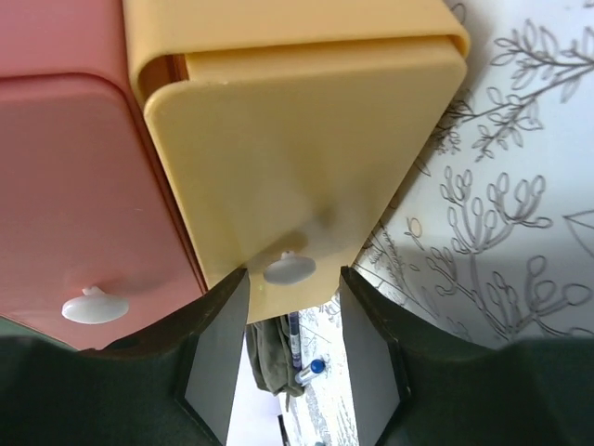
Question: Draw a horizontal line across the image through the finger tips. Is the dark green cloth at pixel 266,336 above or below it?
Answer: below

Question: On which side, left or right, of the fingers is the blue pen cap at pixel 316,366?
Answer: right

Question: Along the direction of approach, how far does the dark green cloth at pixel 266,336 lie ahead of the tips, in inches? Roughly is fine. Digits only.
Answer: 4

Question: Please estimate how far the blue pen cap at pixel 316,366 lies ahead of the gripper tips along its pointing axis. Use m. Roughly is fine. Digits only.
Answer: 0.03

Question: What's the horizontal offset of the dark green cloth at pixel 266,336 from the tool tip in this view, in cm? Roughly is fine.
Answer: 4 to the left

